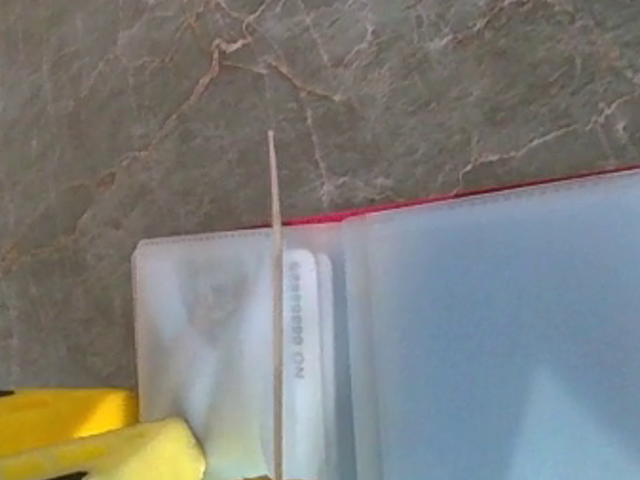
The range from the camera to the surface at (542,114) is 5.2 inches.
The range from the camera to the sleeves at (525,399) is 4.9 inches.
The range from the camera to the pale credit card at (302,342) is 6.0 inches.
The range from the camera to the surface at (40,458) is 6.0 inches.
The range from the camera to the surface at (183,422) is 6.8 inches.
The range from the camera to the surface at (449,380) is 5.2 inches.
